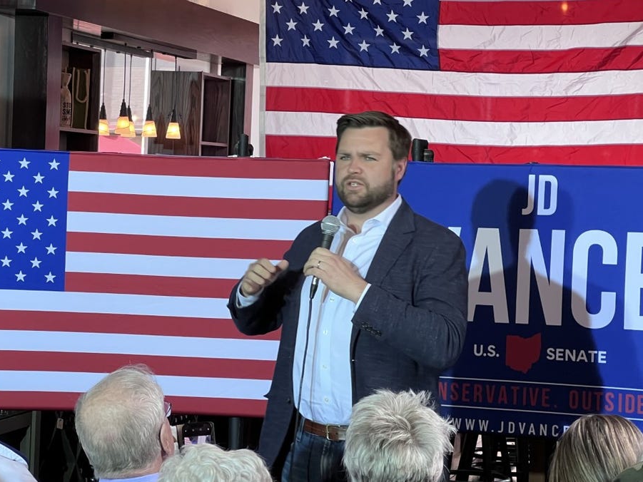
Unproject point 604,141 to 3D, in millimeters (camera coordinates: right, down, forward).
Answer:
(1516, -534, 5489)

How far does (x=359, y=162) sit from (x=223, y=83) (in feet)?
30.4

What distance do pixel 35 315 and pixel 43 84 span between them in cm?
454

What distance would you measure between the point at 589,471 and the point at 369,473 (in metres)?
0.48

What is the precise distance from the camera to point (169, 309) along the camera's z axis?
161 inches

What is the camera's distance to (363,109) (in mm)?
5698

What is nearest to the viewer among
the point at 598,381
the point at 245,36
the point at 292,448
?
the point at 292,448

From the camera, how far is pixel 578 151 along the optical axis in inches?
216

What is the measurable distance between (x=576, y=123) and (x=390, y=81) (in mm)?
1057

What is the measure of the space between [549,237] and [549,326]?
1.07 ft

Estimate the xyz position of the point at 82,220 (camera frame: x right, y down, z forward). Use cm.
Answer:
(-95, -8, 409)

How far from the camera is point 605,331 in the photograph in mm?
3733

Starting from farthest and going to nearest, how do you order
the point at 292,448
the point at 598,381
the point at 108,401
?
the point at 598,381, the point at 292,448, the point at 108,401

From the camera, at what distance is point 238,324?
3.03m

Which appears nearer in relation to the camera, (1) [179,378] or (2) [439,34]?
(1) [179,378]

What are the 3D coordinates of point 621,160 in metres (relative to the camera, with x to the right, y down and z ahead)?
(1.59, -0.43, 5.42)

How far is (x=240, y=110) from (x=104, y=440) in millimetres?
9953

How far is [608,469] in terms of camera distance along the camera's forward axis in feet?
7.03

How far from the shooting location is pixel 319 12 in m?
5.86

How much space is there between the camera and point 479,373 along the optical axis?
3.83 metres

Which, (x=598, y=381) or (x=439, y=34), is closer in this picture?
(x=598, y=381)

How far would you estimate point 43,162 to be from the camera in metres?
4.09

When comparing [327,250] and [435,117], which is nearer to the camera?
[327,250]
